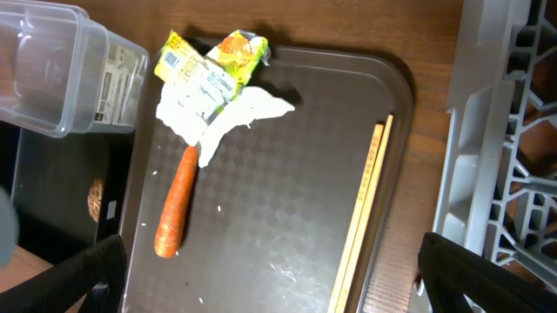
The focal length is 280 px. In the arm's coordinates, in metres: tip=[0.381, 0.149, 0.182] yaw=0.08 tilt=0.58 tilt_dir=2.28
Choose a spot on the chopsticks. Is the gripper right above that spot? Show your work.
Chopsticks: pixel (361, 213)
Spot straight below the gripper: (347, 198)
Error right in the image ≈ 0.013 m
Error up in the image ≈ -0.013 m
Image right, in the arm's axes = (cos(yaw), sin(yaw)) = (cos(0.08), sin(0.08)) = (0.997, 0.080)
Image up, in the arm's axes = (-sin(yaw), cos(yaw)) = (-0.080, 0.997)
Move = error right * image right + error up * image up = 0.013 * (0.997, 0.080) + (-0.013) * (-0.080, 0.997) = (0.014, -0.012) m
New position = tip + move = (0.381, 0.149) + (0.014, -0.012) = (0.395, 0.137) m
Distance to move = sqrt(0.014^2 + (-0.012)^2) = 0.018 m
Lined up (within 0.02 m)? 0.018 < 0.02, so yes
